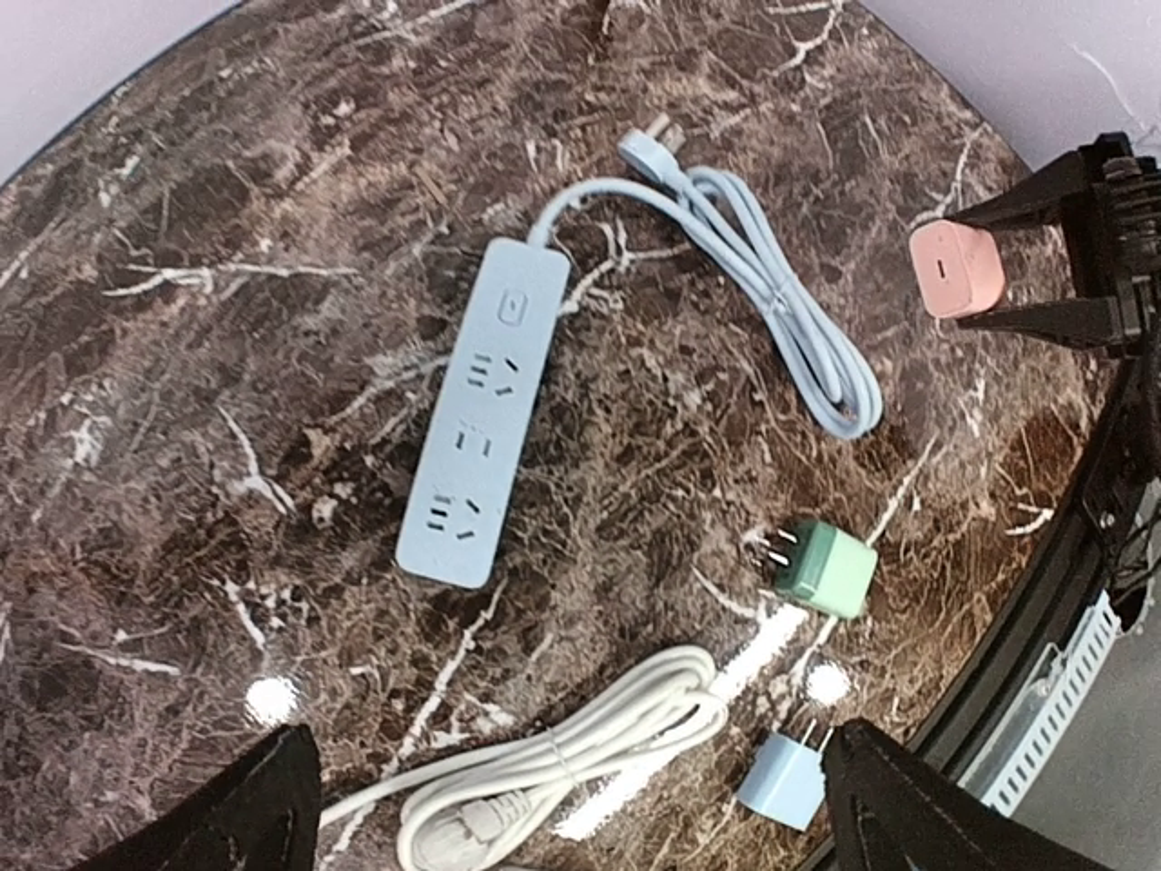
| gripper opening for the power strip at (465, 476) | 4.4 centimetres |
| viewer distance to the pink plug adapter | 23.4 centimetres |
